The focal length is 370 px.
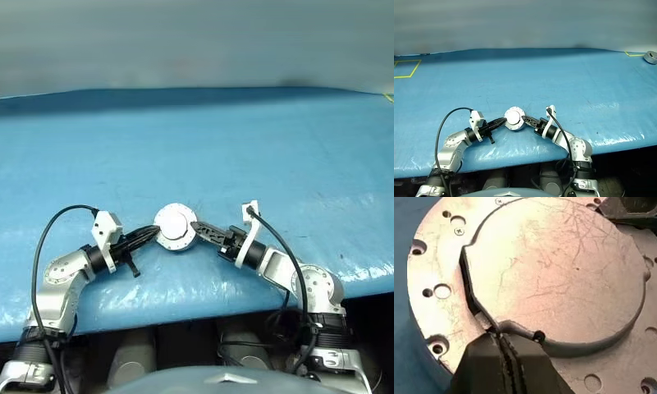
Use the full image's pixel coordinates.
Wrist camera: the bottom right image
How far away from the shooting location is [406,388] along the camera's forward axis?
0.124m

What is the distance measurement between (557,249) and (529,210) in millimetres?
18

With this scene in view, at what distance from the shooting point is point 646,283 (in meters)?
0.138

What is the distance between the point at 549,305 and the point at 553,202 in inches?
1.73

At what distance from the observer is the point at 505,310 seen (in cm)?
11.0

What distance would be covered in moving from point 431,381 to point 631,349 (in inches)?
2.71

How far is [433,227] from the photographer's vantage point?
0.412 feet

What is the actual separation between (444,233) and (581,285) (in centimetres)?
4.9

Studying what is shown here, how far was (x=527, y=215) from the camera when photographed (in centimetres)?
13.2

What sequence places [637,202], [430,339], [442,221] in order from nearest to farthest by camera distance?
[430,339], [442,221], [637,202]

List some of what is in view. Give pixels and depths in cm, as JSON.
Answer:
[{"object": "plain silver lid", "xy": [559, 272], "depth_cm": 12.3}]

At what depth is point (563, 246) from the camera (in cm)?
12.9

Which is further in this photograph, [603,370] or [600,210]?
[600,210]

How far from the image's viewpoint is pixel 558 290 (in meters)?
0.119

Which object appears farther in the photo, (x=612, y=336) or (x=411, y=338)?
(x=411, y=338)

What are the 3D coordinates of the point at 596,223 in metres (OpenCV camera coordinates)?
(0.025, -0.025, 0.139)

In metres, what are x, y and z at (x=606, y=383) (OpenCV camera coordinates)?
(0.024, 0.027, 0.115)

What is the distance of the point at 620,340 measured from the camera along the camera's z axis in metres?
0.124
